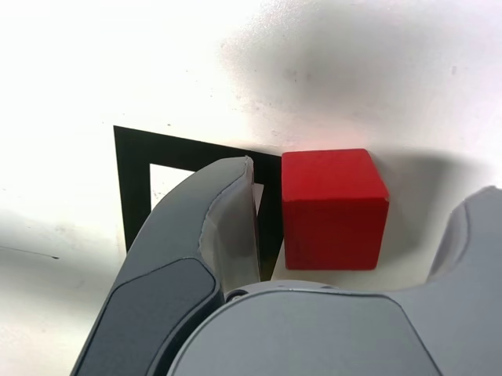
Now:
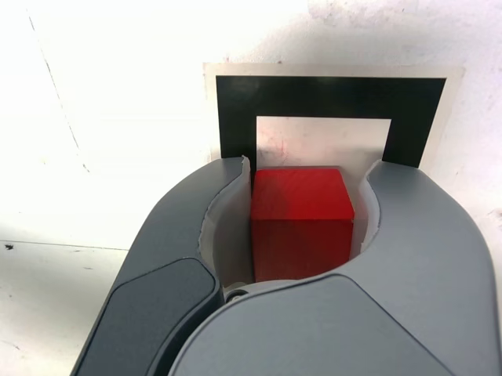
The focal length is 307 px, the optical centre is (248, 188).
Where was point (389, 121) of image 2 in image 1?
[262, 185]
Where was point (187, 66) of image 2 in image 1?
[87, 113]
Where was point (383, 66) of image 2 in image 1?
[256, 143]
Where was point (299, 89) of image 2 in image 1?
[185, 148]
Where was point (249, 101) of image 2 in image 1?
[142, 150]
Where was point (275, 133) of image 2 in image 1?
[166, 179]
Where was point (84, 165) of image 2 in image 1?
out of view
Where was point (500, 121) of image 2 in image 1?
hidden
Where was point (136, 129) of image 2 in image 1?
[41, 155]
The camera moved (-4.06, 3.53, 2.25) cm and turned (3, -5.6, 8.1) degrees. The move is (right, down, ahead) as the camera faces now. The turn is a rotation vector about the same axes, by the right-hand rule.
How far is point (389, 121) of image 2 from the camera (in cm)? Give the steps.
Same point in image 1: (262, 185)
Lens distortion: small
Without the rotation = (262, 185) rotated by (-3, 5.6, -8.1) degrees = (293, 197)
Parallax in x = 293 - 389 = -96 px
Pixels from centre = 293 - 248 = 45 px
Depth = (focal length * move right - pixels from centre * move ahead) / parallax = (307 * (-4.06) - 45 * 2.25) / (-96) = (-1246.42 - 101.25) / (-96) = -1347.67 / (-96) = 14.0 cm
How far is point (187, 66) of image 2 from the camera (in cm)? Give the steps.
Same point in image 1: (87, 113)
Lens distortion: small
Without the rotation = (87, 113) rotated by (-3, 5.6, -8.1) degrees = (117, 153)
Parallax in y = 153 - 66 = 87 px
Pixels from centre = 153 - 188 = -35 px
Depth = (focal length * move down - pixels from centre * move ahead) / parallax = (307 * 3.53 - (-35) * 2.25) / 87 = (1083.71 - (-78.75)) / 87 = 1162.46 / 87 = 13.4 cm
